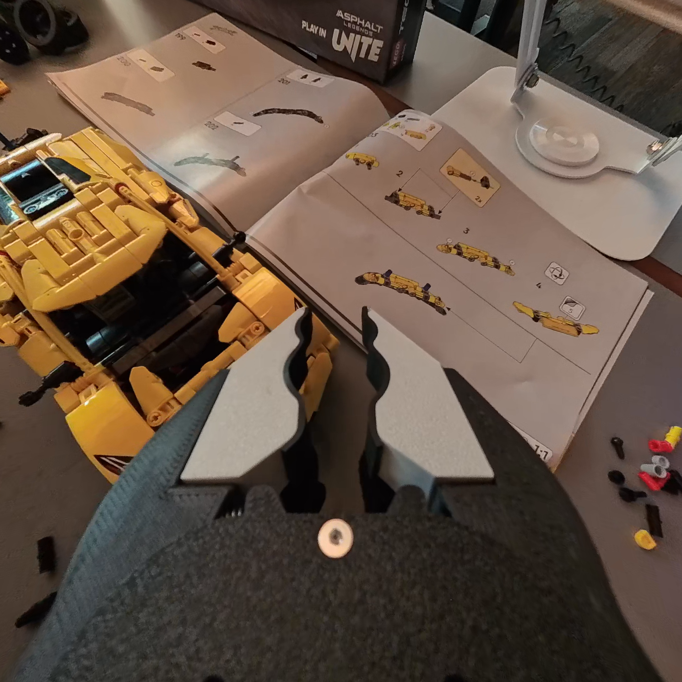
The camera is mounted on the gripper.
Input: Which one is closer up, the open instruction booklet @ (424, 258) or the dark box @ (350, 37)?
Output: open instruction booklet
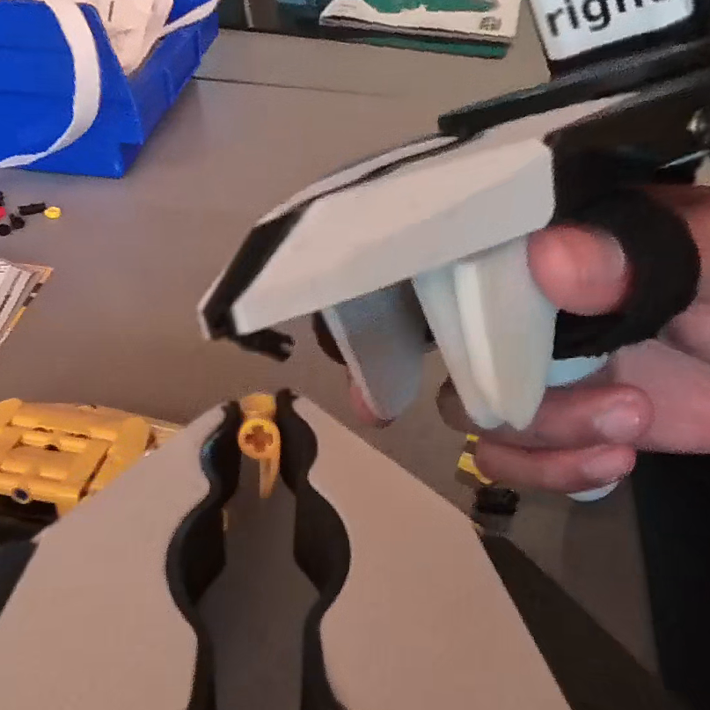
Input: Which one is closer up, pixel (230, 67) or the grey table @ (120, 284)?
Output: grey table @ (120, 284)
